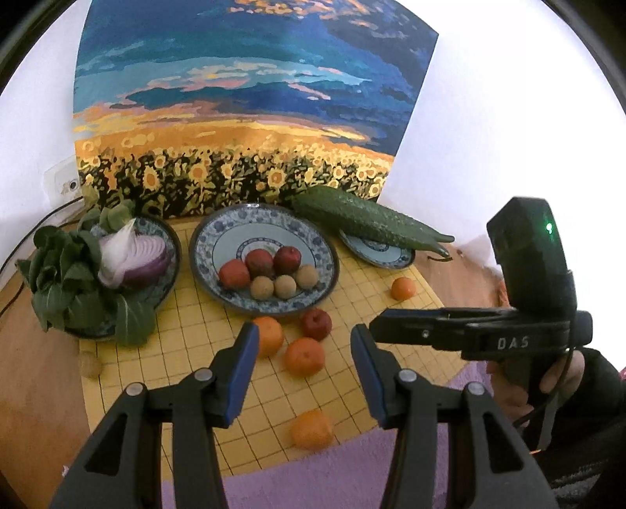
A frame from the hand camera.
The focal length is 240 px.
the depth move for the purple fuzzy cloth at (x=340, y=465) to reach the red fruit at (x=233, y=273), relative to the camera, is farther
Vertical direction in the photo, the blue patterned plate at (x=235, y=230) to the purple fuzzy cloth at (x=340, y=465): down.
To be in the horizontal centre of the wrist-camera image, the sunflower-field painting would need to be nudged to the right.
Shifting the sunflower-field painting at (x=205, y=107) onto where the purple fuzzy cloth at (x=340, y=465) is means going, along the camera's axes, 14 centimetres right, 35 centimetres down and 6 centimetres back.
